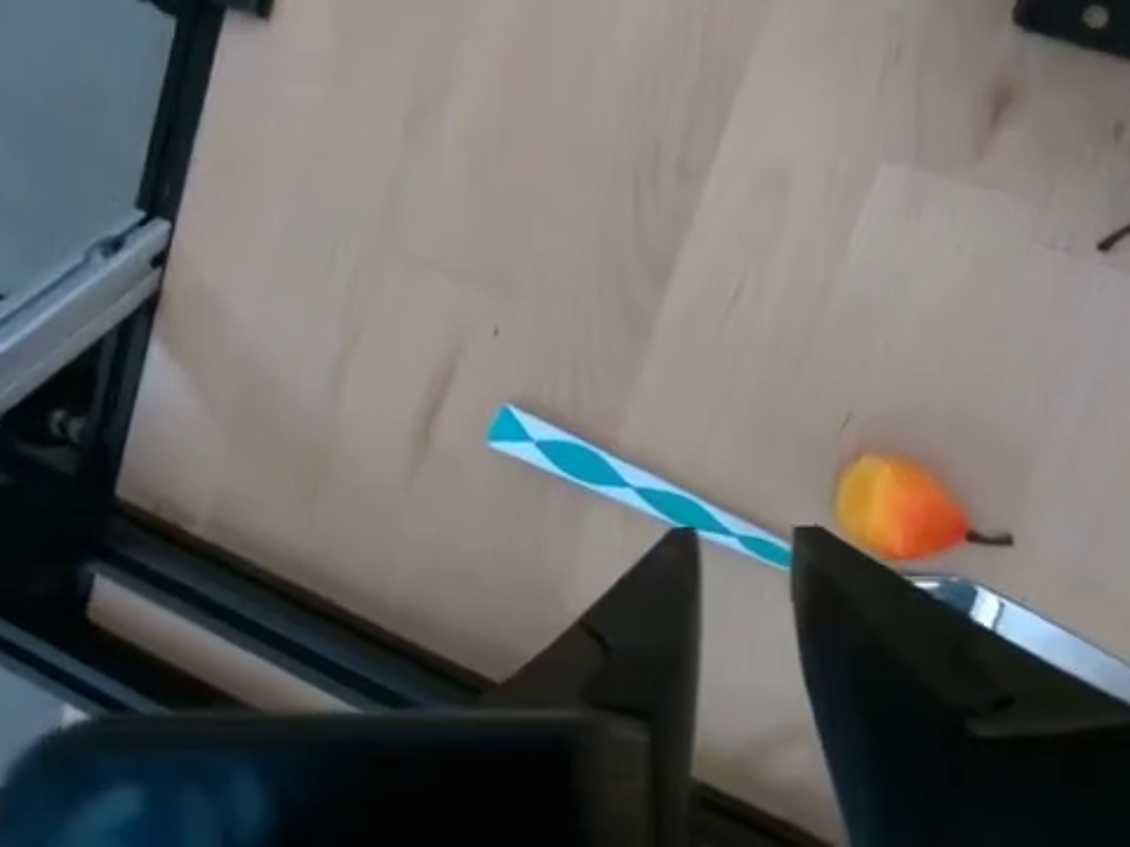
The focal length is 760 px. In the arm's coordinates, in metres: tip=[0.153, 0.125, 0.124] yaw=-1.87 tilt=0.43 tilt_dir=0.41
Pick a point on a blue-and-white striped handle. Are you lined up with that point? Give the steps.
Blue-and-white striped handle: pixel (620, 474)
Where the gripper would land: (821, 473)
Gap right in the picture ≈ -0.060 m
Gap up in the picture ≈ -0.001 m
Picture right, in the arm's axes = (cos(yaw), sin(yaw)) = (cos(-1.87), sin(-1.87)) = (-0.295, -0.956)
Picture up, in the arm's axes = (-sin(yaw), cos(yaw)) = (0.956, -0.295)
Move = gap right · picture right + gap up · picture up = -0.060 · (-0.295, -0.956) + (-0.001) · (0.956, -0.295) = (0.017, 0.058) m
Goal = tip + move = (0.153, 0.125) + (0.017, 0.058) = (0.170, 0.183) m
Distance to move = √(0.017² + 0.058²) = 0.060 m
Lined up (within 0.02 m)? 0.060 ≥ 0.02, so no
